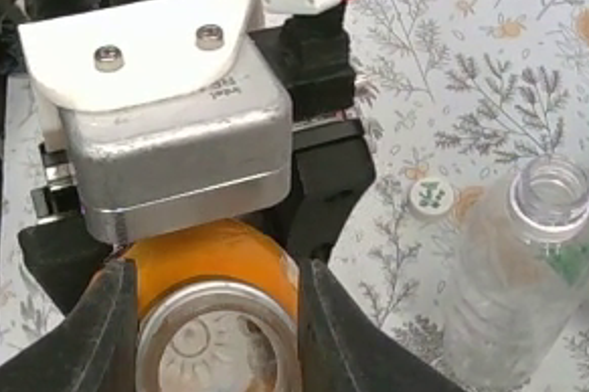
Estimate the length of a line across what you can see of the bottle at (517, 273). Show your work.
True size ≈ 5.9 cm
Opposite edges: (463, 237), (574, 311)
Apparent size = √((574 - 463)² + (311 - 237)²) = 133 px
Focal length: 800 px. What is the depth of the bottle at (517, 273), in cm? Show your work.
Distance = focal length · true size / apparent size = 800 · 5.9 / 133 = 35.5 cm
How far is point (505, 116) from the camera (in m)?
0.56
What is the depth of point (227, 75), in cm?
14.9
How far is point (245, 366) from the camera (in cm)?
16.0
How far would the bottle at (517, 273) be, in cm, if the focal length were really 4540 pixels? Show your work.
Distance = focal length · true size / apparent size = 4540 · 5.9 / 133 = 201.4 cm
